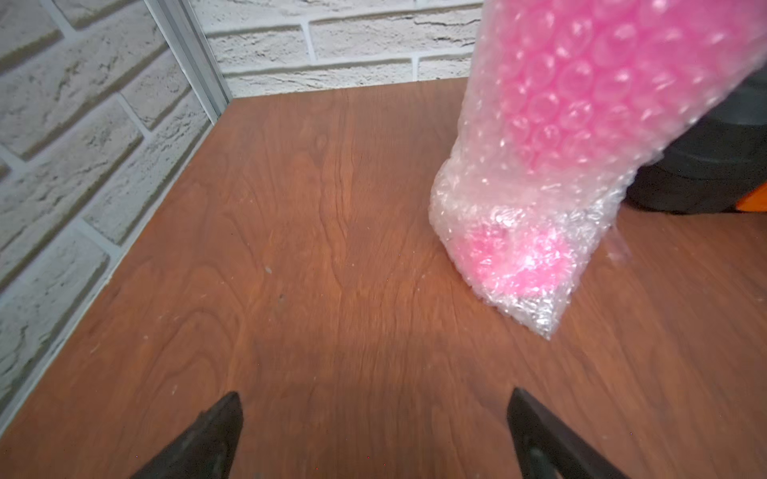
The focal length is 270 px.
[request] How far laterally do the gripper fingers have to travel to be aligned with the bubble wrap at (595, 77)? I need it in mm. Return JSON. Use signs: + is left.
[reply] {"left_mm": -64}
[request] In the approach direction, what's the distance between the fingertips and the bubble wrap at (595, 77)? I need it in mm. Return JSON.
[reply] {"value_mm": 30}
